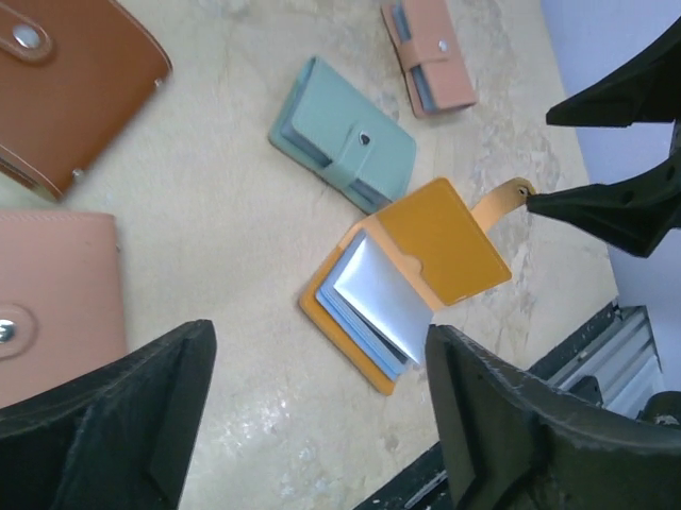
Looking at this picture, how long is the teal wallet near [334, 133], in inches?
4.3 inches
Length of the straight line joining the pink wallet near [21, 328] and the card holder near [419, 27], in inches?
14.4 inches
What's the z-distance of the teal wallet near [334, 133] from the camera, in inches?
12.5 inches
How far away from the viewer does the pink wallet near [21, 328] sit, in inches?
7.8 inches
